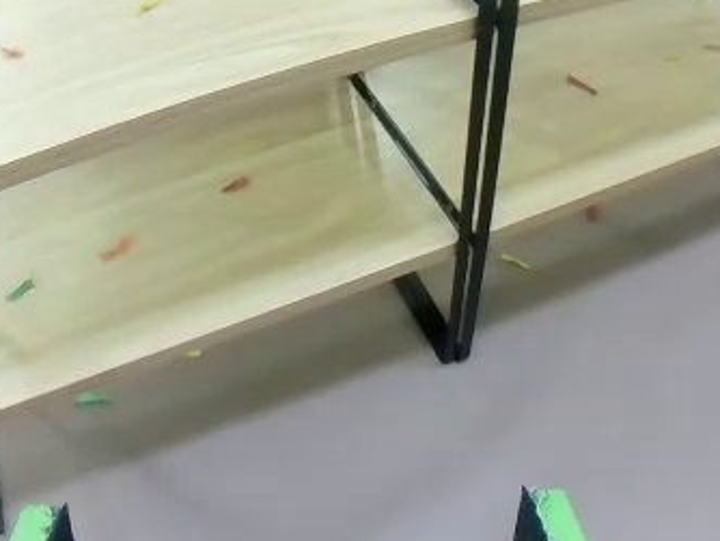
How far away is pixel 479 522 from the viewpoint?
568 mm

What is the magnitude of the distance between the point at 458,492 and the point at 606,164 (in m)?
0.272

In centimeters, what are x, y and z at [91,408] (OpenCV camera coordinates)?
(-22.7, 11.7, 63.0)

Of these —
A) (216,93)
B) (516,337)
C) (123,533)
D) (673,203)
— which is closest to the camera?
(216,93)

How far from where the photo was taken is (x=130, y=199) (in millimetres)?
557

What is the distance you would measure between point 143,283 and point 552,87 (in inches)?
14.18

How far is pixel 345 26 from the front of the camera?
380 mm

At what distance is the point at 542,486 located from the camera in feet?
1.918

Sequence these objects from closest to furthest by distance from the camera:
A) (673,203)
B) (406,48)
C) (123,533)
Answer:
(406,48)
(123,533)
(673,203)

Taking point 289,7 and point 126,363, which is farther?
point 126,363

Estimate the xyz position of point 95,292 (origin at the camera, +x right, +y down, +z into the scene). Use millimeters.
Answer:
(-177, 14, 506)

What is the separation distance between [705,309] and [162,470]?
50.1cm

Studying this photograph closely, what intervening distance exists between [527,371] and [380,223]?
204 mm

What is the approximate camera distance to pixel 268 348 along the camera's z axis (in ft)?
2.175

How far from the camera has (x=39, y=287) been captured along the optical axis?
0.510m

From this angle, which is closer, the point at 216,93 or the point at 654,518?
the point at 216,93

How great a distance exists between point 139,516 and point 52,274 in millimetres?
203

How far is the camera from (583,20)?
26.67 inches

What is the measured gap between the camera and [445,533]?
564 mm

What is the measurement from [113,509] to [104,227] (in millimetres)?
224

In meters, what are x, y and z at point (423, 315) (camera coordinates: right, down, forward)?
(0.056, 0.039, 0.680)

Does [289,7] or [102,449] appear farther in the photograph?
[102,449]

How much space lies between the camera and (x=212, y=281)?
0.510m
